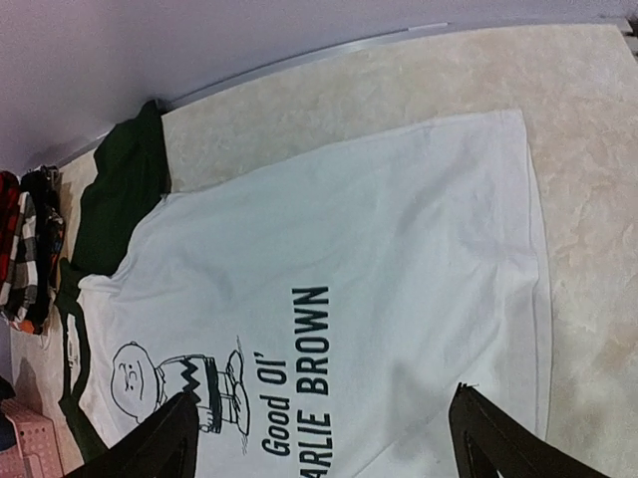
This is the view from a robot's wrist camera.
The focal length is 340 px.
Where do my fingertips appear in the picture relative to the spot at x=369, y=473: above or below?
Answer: above
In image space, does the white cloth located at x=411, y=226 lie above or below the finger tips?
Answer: above
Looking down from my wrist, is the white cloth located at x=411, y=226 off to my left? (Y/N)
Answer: N
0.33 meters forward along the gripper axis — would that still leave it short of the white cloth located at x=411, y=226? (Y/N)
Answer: N
